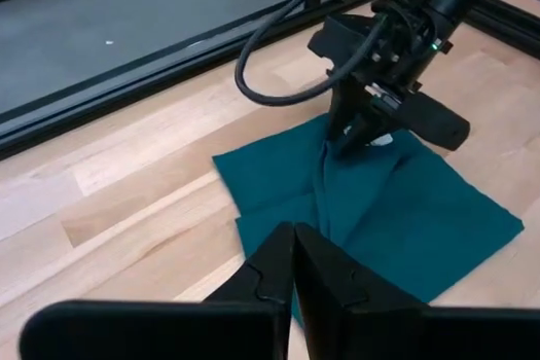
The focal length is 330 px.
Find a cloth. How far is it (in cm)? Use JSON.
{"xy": [388, 202], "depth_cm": 34.6}
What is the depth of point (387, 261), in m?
0.308
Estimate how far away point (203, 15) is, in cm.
215.0
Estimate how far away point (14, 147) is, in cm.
36.3
